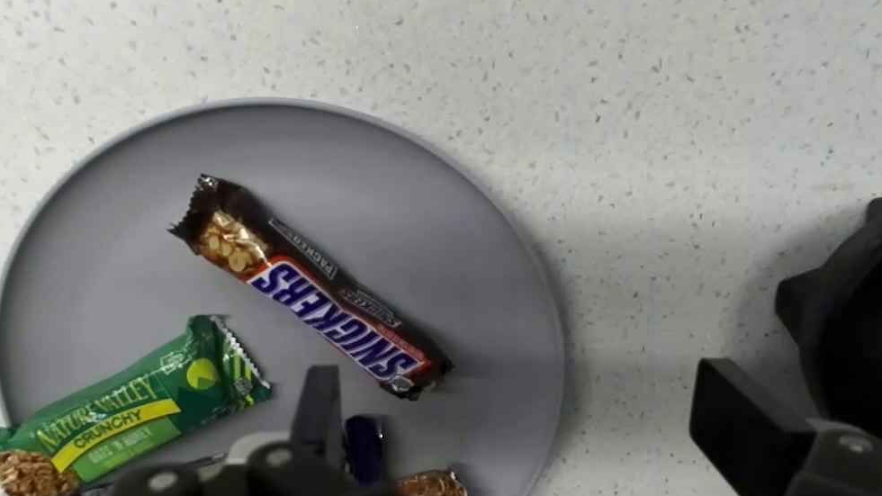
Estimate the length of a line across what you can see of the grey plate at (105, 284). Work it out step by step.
Physical size ≈ 24.5 cm
Edge pixels: (20, 238), (563, 354)
Size in the image = √((563 - 20)² + (354 - 238)²) = 555 px
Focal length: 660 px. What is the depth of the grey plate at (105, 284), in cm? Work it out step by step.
Distance from the camera = focal length × physical size / size in the image = 660 × 24.5 / 555 = 29.1 cm
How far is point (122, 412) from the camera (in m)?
0.294
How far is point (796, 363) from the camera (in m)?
0.326
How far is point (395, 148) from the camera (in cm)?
27.6
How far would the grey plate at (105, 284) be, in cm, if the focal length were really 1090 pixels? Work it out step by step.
Distance from the camera = focal length × physical size / size in the image = 1090 × 24.5 / 555 = 48.1 cm
